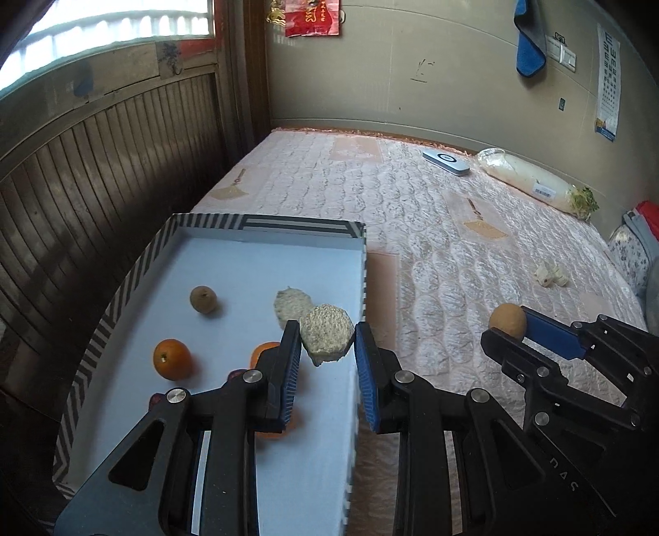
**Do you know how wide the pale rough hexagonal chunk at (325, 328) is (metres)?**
about 0.025 m

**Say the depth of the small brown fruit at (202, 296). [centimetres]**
about 19.8 cm

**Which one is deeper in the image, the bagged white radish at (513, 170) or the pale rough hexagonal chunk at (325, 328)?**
the bagged white radish

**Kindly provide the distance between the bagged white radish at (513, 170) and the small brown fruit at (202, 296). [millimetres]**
about 572 mm

